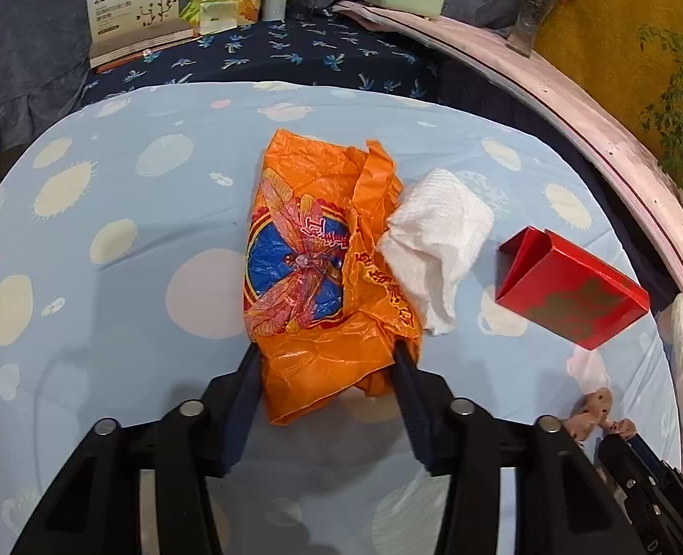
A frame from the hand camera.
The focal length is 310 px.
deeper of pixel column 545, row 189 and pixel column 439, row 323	pixel column 545, row 189
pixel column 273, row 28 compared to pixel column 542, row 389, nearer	pixel column 542, row 389
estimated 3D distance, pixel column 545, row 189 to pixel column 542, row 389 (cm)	19.9
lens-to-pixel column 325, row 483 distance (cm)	10.1
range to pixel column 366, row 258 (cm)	13.8
